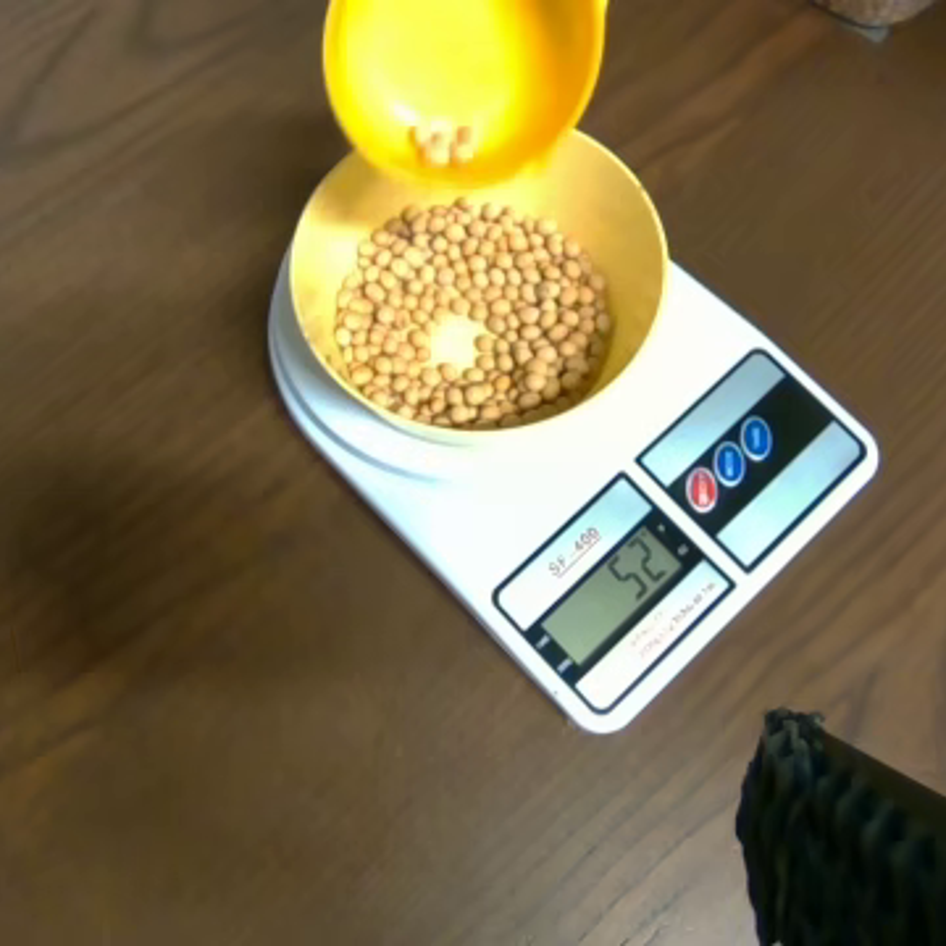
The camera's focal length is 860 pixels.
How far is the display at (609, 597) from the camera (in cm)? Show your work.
Real span ≈ 5.1 cm
Endpoints: (562, 645), (662, 544)
Apparent span = √((662 - 562)² + (645 - 544)²) = 142 px
Distance from the camera = focal length · real span / apparent span = 860 · 5.1 / 142 = 30.9 cm
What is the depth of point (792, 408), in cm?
31.2
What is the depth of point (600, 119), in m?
0.39
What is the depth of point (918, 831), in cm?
7.2
